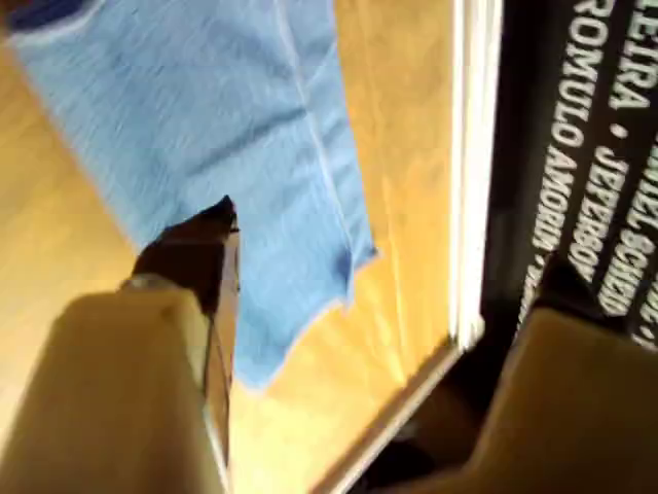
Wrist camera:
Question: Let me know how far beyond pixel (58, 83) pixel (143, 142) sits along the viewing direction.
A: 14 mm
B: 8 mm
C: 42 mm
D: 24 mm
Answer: C

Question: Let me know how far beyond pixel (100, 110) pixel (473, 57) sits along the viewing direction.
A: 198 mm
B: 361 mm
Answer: A

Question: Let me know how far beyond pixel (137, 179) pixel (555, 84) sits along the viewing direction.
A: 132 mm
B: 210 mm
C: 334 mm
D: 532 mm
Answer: B

